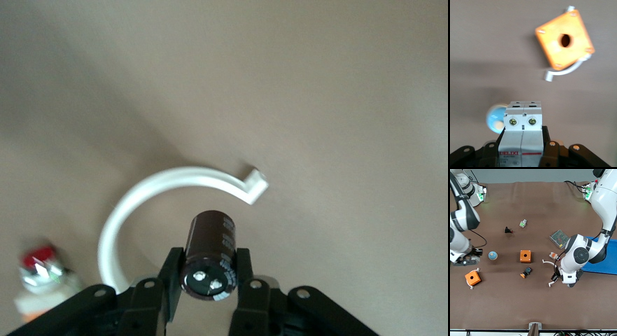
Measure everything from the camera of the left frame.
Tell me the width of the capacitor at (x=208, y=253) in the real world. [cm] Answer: 2.6
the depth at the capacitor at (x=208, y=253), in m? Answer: 0.132
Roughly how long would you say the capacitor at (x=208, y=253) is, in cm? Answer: 5.1
